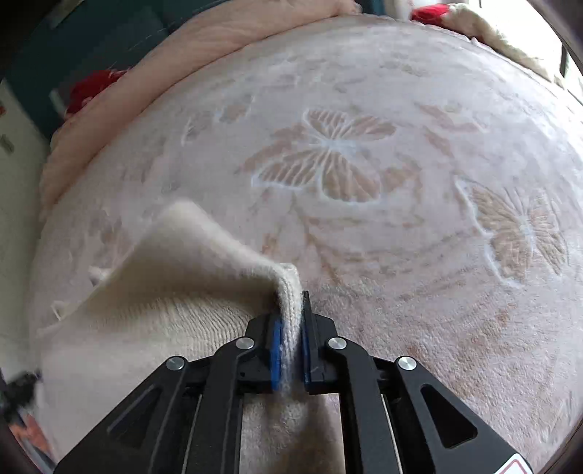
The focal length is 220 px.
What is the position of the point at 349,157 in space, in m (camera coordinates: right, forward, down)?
(0.039, 0.140, -0.058)

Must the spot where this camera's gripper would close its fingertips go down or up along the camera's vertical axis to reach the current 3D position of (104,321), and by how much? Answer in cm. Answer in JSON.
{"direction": "down", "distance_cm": 2.5}

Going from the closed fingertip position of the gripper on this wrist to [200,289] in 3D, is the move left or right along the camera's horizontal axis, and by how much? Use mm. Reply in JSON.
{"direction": "left", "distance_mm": 51}

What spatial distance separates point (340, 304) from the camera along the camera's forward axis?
94 mm

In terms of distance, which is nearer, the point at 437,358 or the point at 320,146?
the point at 437,358

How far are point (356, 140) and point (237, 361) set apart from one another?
155 mm

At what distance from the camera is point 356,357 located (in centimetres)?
6.6

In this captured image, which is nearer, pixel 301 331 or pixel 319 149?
pixel 301 331

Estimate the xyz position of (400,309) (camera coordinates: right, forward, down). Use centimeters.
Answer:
(4.6, 8.5, 2.7)

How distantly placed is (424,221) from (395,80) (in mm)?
203

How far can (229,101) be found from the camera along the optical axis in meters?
0.26

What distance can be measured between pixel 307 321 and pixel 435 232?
0.247ft

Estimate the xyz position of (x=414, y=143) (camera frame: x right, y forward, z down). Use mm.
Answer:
(87, 130, -71)

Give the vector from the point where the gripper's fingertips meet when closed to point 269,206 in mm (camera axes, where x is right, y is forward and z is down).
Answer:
(-14, 8, -60)

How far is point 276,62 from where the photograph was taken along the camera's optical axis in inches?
12.82

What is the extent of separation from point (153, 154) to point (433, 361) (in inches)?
13.53

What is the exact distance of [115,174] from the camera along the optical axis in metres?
0.28

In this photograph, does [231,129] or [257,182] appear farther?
[231,129]

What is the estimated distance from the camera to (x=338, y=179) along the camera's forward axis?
5.20 inches

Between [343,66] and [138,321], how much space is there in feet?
1.22

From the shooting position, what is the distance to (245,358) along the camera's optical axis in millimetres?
71

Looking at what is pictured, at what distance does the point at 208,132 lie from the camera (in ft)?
0.73

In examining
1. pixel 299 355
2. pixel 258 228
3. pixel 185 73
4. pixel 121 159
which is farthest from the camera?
pixel 185 73

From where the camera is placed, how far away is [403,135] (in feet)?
0.45

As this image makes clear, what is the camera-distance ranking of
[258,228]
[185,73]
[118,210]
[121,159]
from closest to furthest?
[258,228] → [118,210] → [121,159] → [185,73]

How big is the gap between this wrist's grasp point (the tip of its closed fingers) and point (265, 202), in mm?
66

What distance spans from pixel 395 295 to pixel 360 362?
0.120ft
